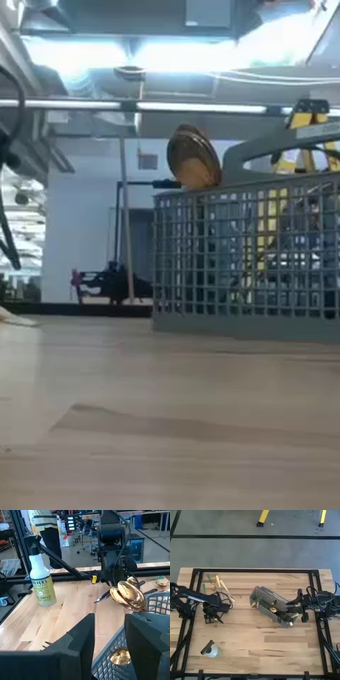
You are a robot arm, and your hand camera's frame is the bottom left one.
- how far ahead along the gripper direction is the gold spoon located at column 129, row 595
[a] 0.174 meters
[b] 0.082 meters
- a
- left or right for the gold spoon located at column 129, row 595
[a] right
[b] left
- a
